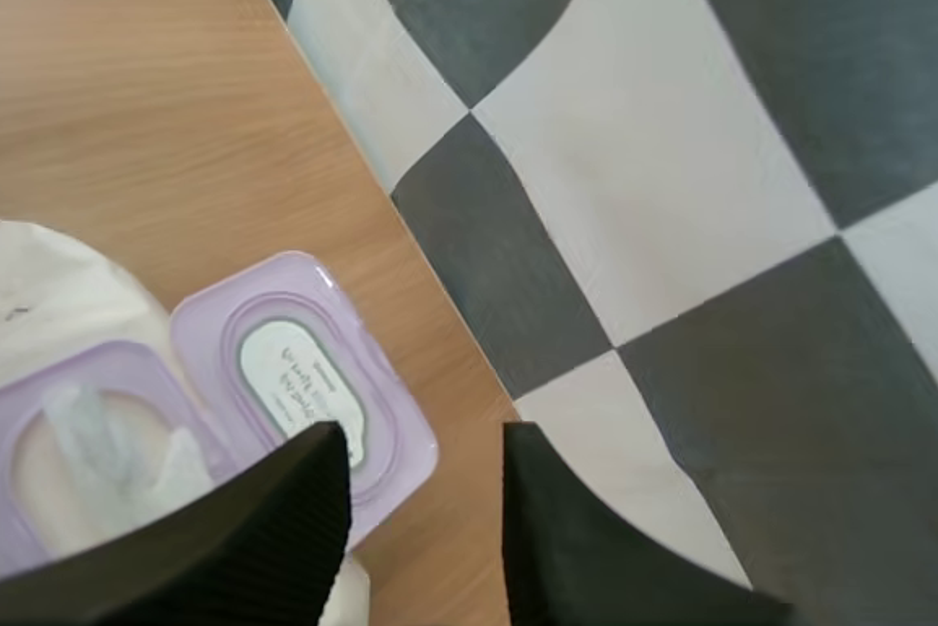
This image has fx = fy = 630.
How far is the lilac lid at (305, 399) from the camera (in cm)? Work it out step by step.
True span ≈ 7.3 cm
Opposite edges: (230, 448), (381, 350)
Apparent span = √((381 - 230)² + (448 - 350)²) = 180 px
Distance = focal length × true span / apparent span = 630 × 7.3 / 180 = 25.6 cm
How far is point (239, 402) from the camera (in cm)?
23.8
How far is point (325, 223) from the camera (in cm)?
37.8
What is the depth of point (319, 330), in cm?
26.6
